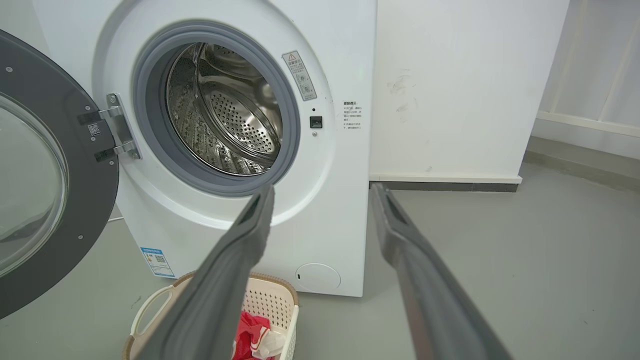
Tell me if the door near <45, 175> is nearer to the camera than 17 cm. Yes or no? No.
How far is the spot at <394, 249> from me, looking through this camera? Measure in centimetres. That's 8.5 cm.
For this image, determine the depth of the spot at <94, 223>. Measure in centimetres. That's 48.0 cm.
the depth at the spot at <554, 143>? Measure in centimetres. The spot at <554, 143> sits about 135.2 cm away.
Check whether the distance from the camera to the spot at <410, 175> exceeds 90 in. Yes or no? No.
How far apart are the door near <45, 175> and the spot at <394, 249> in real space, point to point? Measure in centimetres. Around 58.0 cm.
